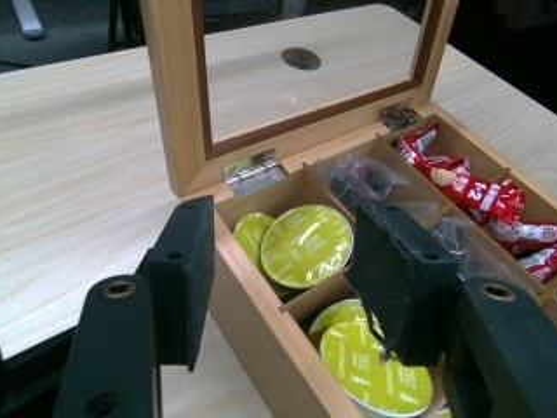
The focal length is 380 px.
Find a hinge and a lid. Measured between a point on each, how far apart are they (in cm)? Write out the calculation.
Hinge: at (253, 173), depth ≈ 22.7 cm
Lid: at (239, 103), depth ≈ 23.6 cm
Offset in the image plane ≈ 4.5 cm
Depth offset = 23.6 - 22.7 = 0.9 cm
Straight-line distance = sqrt(offset in the image plane^2 + depth offset^2) = sqrt(4.5^2 + 0.9^2) = 4.6 cm
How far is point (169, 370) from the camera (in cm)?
22.1
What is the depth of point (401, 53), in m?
0.281
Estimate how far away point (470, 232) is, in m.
0.230
